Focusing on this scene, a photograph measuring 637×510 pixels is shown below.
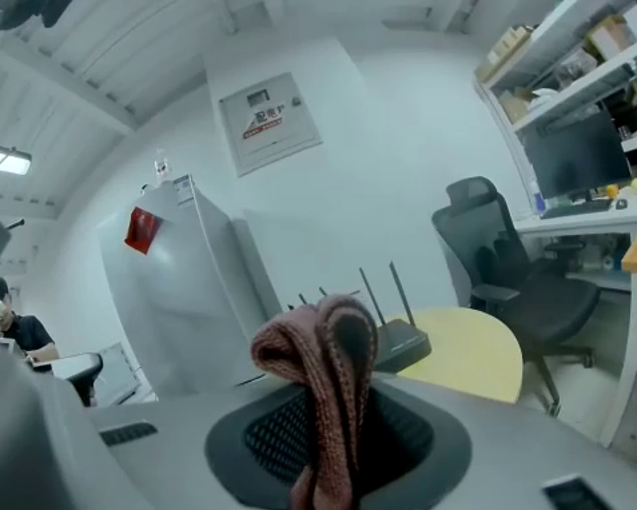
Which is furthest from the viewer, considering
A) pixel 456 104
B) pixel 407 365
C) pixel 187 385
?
pixel 456 104

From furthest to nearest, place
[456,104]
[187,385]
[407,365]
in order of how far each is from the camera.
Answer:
[456,104], [187,385], [407,365]

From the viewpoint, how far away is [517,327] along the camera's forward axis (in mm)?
551

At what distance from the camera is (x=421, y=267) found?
37.67 inches

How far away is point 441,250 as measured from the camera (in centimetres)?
94.8

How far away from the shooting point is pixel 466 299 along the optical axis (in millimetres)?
933

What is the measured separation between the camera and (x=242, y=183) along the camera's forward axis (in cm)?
102.9

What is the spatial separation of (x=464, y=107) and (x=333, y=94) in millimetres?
1078

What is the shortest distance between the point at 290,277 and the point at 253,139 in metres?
0.777

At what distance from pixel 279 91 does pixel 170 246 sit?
102.5 centimetres

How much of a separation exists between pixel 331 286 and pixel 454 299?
690 millimetres

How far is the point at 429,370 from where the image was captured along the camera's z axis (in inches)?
12.96

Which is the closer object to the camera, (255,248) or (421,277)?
(421,277)

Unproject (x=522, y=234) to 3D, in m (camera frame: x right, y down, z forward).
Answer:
(1.176, -0.145, 0.827)

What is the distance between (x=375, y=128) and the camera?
97.4cm

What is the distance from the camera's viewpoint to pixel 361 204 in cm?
98.0

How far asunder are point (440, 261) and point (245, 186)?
1.107 m

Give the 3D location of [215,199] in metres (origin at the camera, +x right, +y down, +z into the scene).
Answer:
(-0.563, -0.305, 1.042)

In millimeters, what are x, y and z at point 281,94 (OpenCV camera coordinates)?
(-236, -936, 1010)

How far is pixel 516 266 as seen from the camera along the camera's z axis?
805mm

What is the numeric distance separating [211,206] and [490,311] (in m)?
1.348

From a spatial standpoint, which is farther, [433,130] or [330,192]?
[433,130]
